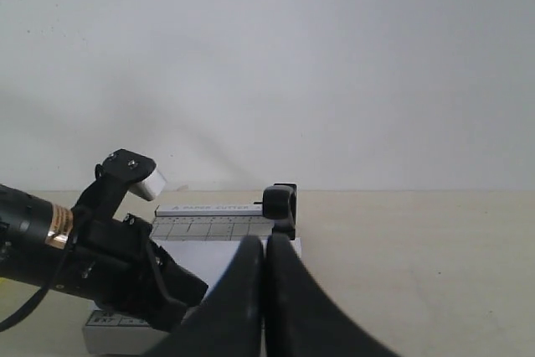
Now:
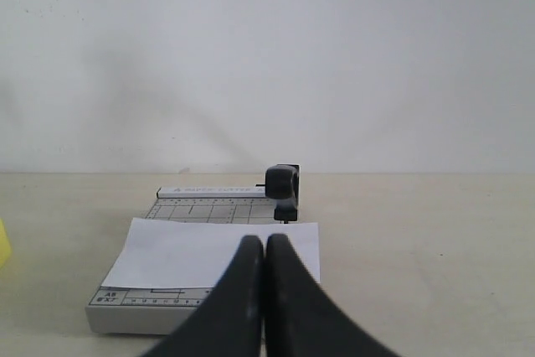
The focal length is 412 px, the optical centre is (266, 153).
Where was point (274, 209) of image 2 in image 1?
[271, 228]
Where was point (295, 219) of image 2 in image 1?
[292, 237]
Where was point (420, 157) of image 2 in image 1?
[417, 175]
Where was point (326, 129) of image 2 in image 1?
[323, 147]
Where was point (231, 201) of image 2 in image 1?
[229, 219]
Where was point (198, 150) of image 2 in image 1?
[196, 168]
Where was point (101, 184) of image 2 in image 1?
hidden
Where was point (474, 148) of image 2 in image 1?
[470, 165]
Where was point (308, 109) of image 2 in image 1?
[305, 127]
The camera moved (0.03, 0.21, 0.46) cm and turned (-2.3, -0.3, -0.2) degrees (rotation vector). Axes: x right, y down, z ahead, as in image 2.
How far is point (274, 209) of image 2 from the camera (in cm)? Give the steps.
In image 1: (271, 228)
Lens distortion: small
With the camera's turn undone = (271, 228) rotated by (2.3, 0.3, 0.2) degrees = (273, 211)
Parallax in y = 211 - 209 = 2 px, too small to triangulate
Depth ≈ 51.8 cm
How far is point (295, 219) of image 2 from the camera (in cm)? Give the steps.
In image 1: (292, 237)
Lens distortion: small
With the camera's turn undone = (292, 237) rotated by (2.3, 0.3, 0.2) degrees = (294, 220)
Parallax in x = 294 - 295 = -1 px, too small to triangulate
Depth ≈ 49.3 cm
